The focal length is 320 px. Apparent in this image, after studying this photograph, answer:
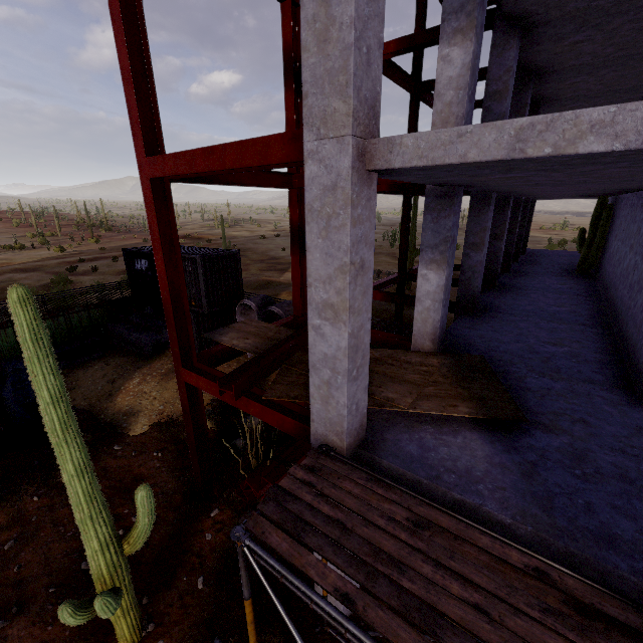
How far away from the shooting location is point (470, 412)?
17.0ft

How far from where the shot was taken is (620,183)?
6047 mm

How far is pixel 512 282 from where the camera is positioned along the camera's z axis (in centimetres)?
1466

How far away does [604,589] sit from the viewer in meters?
2.77

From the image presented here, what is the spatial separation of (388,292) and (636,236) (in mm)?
7295

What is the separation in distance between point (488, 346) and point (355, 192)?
20.9ft

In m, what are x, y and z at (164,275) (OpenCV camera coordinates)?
(-3.03, -0.88, 6.20)

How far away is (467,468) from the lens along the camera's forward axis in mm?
4328

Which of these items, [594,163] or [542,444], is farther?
[542,444]

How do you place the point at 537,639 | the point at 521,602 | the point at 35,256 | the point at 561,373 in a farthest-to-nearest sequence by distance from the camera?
the point at 35,256
the point at 561,373
the point at 521,602
the point at 537,639

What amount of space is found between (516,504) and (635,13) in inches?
463

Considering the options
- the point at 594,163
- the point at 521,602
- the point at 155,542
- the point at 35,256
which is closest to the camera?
the point at 521,602

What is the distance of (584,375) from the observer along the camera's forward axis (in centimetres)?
667

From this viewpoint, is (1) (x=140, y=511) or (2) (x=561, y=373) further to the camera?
(2) (x=561, y=373)

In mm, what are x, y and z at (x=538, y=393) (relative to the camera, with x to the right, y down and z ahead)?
(4070, 1350, 6043)

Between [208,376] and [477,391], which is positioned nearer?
[477,391]

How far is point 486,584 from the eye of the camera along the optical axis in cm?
278

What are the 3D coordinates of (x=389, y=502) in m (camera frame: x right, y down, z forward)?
(0.75, 2.01, 3.57)

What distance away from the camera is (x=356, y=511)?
345cm

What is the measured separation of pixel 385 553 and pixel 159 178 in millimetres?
6618

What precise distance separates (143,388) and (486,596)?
13.2 metres

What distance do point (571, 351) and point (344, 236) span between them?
736 centimetres

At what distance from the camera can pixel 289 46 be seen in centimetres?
765
